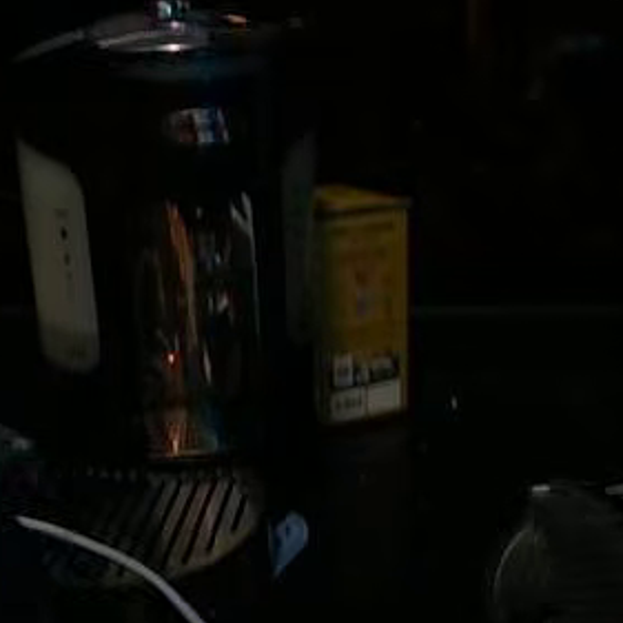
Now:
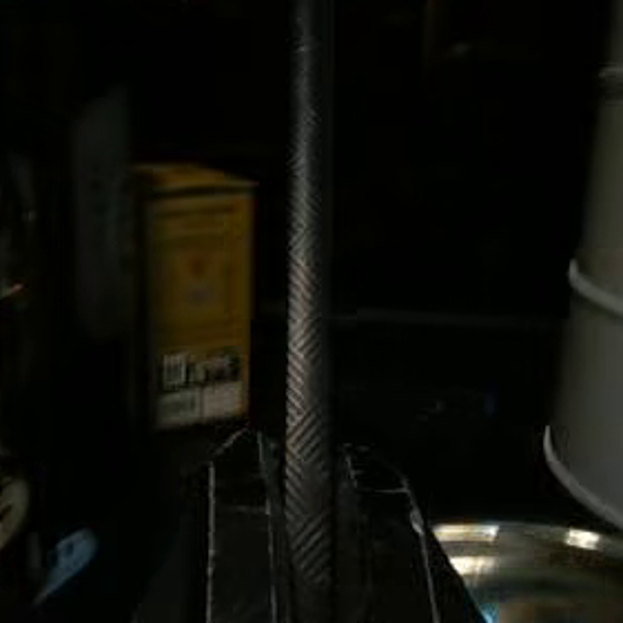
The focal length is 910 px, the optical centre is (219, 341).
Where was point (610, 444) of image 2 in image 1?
out of view
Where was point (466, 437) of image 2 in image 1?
[612, 420]
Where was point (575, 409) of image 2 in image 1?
out of view
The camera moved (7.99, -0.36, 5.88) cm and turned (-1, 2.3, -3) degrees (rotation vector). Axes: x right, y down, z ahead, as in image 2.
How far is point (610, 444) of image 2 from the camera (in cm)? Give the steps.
Match in image 1: out of view, so can't triangulate
Depth ≈ 41.4 cm
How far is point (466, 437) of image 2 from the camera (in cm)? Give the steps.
Match in image 1: (612, 420)
Lens distortion: small
Corrected for the turn = (612, 420) rotated by (1, -2.3, 3) degrees = (565, 422)
Shift in x = 565 - 466 = 99 px
Pixels from centre = 565 - 219 = 346 px
Depth = (focal length * move right - pixels from centre * move ahead) / shift = (910 * 7.99 - 346 * 5.88) / 99 = (7270.9 - 2034.48) / 99 = 5236.42 / 99 = 52.9 cm
